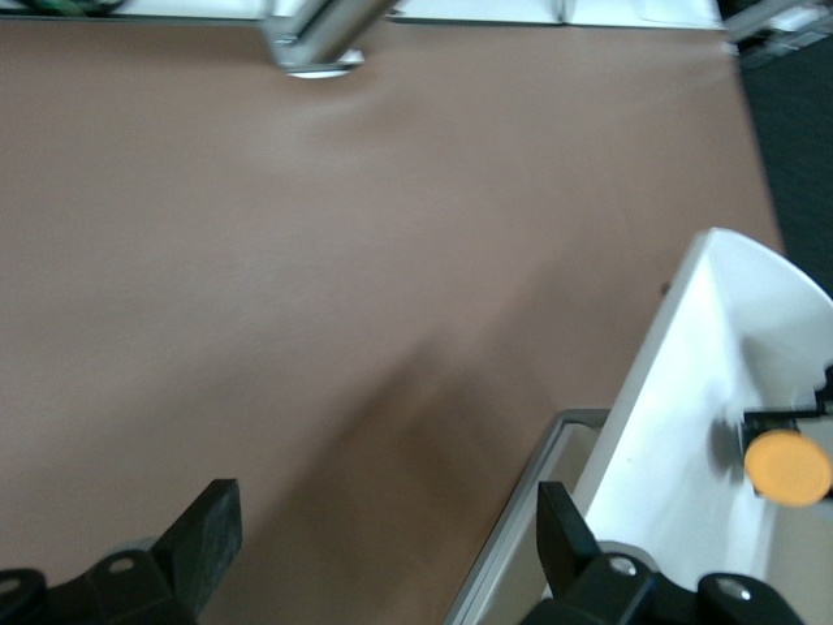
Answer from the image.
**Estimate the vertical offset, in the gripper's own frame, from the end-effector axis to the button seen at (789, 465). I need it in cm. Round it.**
down: 4

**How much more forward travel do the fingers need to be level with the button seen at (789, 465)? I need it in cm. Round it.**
14

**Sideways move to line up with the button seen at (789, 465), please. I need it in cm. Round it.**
right: 24

